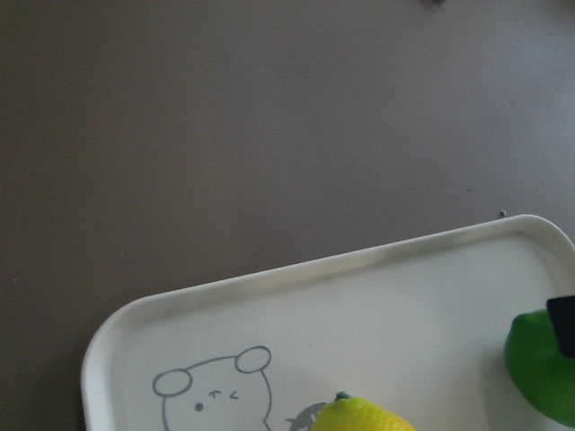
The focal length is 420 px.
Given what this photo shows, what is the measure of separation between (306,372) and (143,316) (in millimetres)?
89

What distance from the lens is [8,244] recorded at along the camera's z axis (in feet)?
0.690

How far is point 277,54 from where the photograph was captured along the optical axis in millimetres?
295

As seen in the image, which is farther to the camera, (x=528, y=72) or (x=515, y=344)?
(x=528, y=72)

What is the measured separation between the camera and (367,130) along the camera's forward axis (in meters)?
0.290

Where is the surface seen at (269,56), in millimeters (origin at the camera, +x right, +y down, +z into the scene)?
(-13, -113, 293)

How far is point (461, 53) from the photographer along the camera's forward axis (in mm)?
342

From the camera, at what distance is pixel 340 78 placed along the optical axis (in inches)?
11.85

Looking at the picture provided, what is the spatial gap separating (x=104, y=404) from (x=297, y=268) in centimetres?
11.5

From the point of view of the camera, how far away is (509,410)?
0.242 m

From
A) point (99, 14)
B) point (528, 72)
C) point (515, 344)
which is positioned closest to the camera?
point (515, 344)

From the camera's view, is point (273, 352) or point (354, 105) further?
point (354, 105)

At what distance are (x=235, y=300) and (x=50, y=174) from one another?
0.122m

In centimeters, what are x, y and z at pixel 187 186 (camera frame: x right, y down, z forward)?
(-5.9, -1.9, 24.4)

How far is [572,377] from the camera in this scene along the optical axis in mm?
202

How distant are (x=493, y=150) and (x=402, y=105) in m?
0.077

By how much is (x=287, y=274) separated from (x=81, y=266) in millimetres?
108

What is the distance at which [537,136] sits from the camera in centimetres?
32.9

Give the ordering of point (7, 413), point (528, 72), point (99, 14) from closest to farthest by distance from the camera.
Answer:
point (7, 413) < point (99, 14) < point (528, 72)

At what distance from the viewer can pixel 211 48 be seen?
11.15 inches

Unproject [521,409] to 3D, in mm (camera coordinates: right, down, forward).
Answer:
(137, 112, 244)

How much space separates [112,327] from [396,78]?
0.838 feet

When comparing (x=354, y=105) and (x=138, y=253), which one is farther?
(x=354, y=105)
